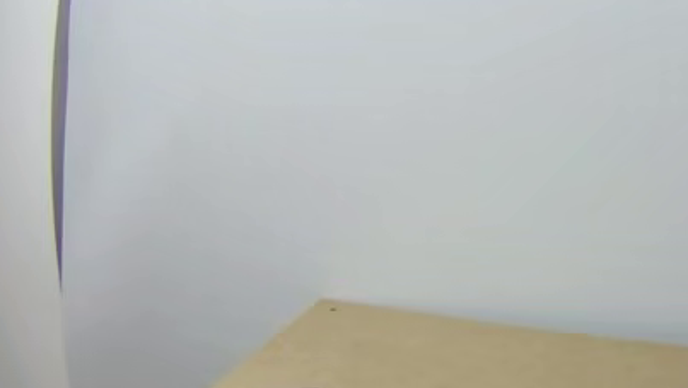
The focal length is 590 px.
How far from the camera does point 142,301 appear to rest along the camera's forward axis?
2.313 feet

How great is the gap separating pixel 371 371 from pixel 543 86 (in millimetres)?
294

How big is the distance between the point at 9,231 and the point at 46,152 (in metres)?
0.156

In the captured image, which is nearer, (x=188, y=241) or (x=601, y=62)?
(x=601, y=62)

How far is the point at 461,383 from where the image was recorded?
1.399 ft

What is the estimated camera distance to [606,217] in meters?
0.508

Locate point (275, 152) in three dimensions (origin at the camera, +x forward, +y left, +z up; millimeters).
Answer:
(612, 72, 43)

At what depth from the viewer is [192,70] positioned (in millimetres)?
636

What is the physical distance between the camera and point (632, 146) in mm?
491

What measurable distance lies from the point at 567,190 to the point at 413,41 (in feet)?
0.663

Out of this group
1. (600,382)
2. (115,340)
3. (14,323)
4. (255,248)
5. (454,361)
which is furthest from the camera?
(14,323)

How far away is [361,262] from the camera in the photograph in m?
0.595

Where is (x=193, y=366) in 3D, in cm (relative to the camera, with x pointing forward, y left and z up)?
(69.1, 19.2, -20.3)

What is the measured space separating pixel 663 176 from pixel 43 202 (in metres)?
0.766

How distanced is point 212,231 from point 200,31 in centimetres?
21.9

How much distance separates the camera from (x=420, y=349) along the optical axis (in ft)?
1.606

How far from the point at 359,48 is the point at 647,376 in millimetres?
402

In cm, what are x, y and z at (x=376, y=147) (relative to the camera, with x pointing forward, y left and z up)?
(57.4, -3.1, 4.5)

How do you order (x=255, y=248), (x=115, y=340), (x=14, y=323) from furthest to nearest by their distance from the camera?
1. (x=14, y=323)
2. (x=115, y=340)
3. (x=255, y=248)

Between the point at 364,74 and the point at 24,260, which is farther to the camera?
the point at 24,260

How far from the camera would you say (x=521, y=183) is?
0.531 metres

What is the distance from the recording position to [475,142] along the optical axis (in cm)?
54.1
